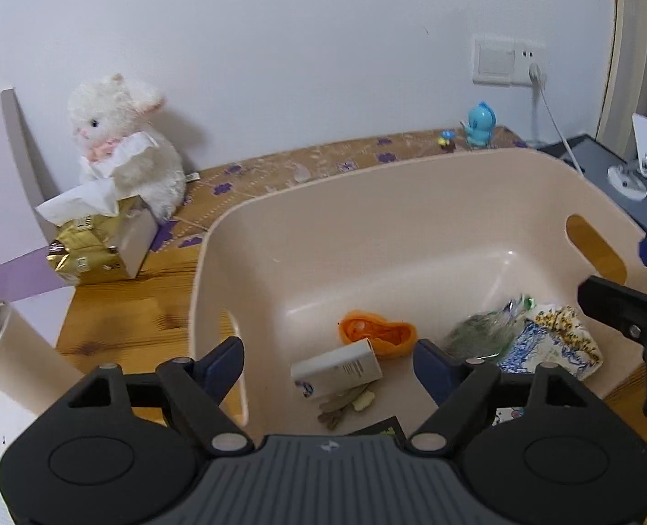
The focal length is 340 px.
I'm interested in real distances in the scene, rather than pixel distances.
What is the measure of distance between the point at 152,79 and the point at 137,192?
0.623 ft

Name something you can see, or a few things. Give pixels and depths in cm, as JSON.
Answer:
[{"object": "orange pouch", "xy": [379, 332], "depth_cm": 25.7}, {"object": "small white box", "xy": [338, 370], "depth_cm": 22.8}, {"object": "wall socket", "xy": [507, 61], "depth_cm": 46.7}, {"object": "beige plastic bin", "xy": [311, 220], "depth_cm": 26.2}, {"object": "green plastic packet", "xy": [484, 334], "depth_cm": 23.6}, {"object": "gold tissue box", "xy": [97, 248], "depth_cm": 35.4}]

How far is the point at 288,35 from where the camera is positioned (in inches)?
16.41

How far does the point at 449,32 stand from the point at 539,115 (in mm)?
282

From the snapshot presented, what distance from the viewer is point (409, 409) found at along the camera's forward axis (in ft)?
0.763

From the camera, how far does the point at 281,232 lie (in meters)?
0.261

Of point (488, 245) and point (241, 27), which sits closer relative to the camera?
point (488, 245)

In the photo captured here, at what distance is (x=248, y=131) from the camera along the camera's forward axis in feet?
1.696

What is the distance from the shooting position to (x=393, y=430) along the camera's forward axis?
191 mm

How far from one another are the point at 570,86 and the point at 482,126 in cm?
30.9

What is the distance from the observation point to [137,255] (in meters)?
0.387

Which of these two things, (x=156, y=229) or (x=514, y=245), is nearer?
(x=514, y=245)

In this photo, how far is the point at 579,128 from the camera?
58.1cm

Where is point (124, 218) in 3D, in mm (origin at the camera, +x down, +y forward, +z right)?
(-55, 369, -248)

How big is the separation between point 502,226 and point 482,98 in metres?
0.363

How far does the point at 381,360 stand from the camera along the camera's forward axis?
259mm

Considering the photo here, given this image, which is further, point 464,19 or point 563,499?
point 464,19

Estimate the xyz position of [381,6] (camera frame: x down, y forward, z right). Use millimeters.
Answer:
(-385, 397, 84)
